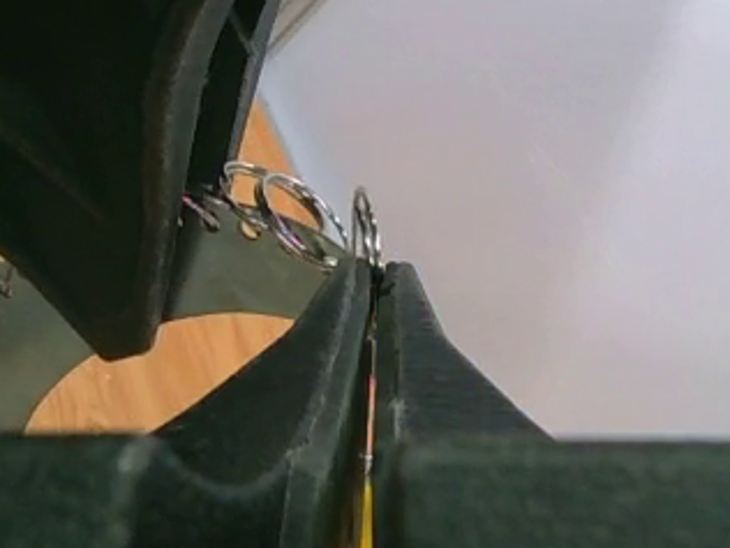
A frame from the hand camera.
(1) Which sits closer to the camera, the spot at (x=403, y=151) or the spot at (x=719, y=102), in this frame?
Solution: The spot at (x=719, y=102) is closer.
(2) which is deeper the spot at (x=107, y=338) or the spot at (x=689, y=135)
Solution: The spot at (x=689, y=135).
(3) Ranking the spot at (x=132, y=167) and the spot at (x=377, y=188) by distance from the camera, which comes out farther?
Solution: It would be the spot at (x=377, y=188).
(4) Please tell me the depth of the spot at (x=592, y=121) as seen from the camera.
Solution: The spot at (x=592, y=121) sits about 78.6 centimetres away.
(5) Report the point-to-point distance between the spot at (x=377, y=188) and the spot at (x=689, y=135).
Solution: My estimate is 33.0 centimetres.
